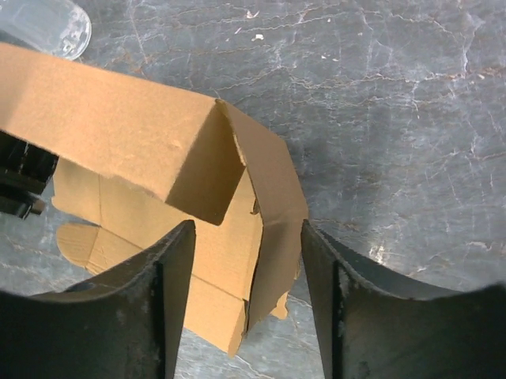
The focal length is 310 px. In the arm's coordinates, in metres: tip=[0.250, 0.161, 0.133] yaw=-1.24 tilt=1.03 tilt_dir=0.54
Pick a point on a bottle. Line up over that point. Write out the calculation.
Bottle: pixel (55, 27)
Where the gripper would land: (293, 226)
Offset right in the picture ≈ -0.230 m
Offset up in the picture ≈ 0.202 m
Picture right, in the arm's axes = (cos(yaw), sin(yaw)) = (cos(-1.24), sin(-1.24)) = (0.325, -0.946)
Picture up, in the arm's axes = (-sin(yaw), cos(yaw)) = (0.946, 0.325)
Move = offset right · picture right + offset up · picture up = -0.230 · (0.325, -0.946) + 0.202 · (0.946, 0.325) = (0.116, 0.283) m
New position = tip + move = (0.250, 0.161) + (0.116, 0.283) = (0.366, 0.444) m
Distance to move = √(0.116² + 0.283²) = 0.306 m
Lined up before moving (within 0.02 m)? 0.306 ≥ 0.02, so no
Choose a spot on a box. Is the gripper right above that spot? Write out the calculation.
Box: pixel (156, 155)
Where the gripper would land: (293, 226)
Offset right in the picture ≈ -0.030 m
Offset up in the picture ≈ 0.030 m
Picture right, in the arm's axes = (cos(yaw), sin(yaw)) = (cos(-1.24), sin(-1.24)) = (0.325, -0.946)
Picture up, in the arm's axes = (-sin(yaw), cos(yaw)) = (0.946, 0.325)
Move = offset right · picture right + offset up · picture up = -0.030 · (0.325, -0.946) + 0.030 · (0.946, 0.325) = (0.019, 0.038) m
New position = tip + move = (0.250, 0.161) + (0.019, 0.038) = (0.269, 0.199) m
Distance to move = √(0.019² + 0.038²) = 0.042 m
Lined up (within 0.02 m)? 0.042 ≥ 0.02, so no
